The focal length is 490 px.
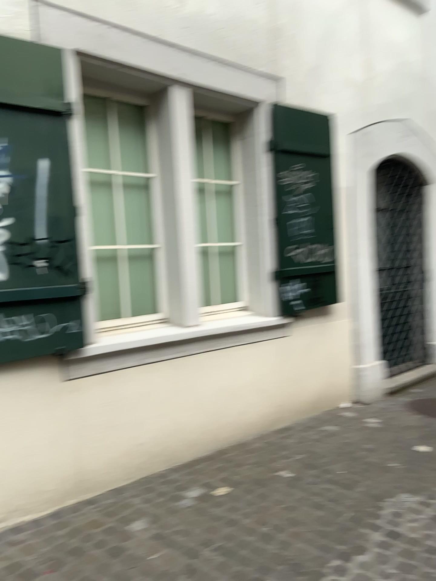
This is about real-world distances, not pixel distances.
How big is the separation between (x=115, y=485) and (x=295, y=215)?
7.84 ft

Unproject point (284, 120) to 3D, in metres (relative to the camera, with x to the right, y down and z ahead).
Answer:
(0.53, -1.31, 3.88)

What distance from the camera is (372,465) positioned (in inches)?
126

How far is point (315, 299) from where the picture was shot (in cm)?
412

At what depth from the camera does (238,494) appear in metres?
2.81

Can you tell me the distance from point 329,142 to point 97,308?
2.52m

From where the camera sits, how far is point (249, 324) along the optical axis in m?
3.74

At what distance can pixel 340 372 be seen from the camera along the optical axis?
14.9 ft

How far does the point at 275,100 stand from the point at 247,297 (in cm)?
159

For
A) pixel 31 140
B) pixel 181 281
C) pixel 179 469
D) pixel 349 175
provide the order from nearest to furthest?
pixel 31 140
pixel 179 469
pixel 181 281
pixel 349 175

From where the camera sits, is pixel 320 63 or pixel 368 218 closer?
pixel 320 63

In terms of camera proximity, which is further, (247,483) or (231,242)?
(231,242)

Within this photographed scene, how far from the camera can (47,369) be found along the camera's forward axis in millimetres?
2674

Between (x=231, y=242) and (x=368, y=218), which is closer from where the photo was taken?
(x=231, y=242)

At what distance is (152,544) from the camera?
232cm

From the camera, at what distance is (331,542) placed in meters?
2.32

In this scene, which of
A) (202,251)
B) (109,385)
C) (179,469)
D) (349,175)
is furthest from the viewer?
(349,175)

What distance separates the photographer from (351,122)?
4.49m

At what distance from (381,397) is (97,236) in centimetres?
318

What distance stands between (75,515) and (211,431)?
114cm

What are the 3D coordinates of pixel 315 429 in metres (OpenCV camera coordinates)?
(0.79, 1.16, 3.87)

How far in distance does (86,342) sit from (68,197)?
0.83m

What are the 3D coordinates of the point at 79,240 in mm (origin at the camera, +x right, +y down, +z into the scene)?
(-762, -241, 2688)
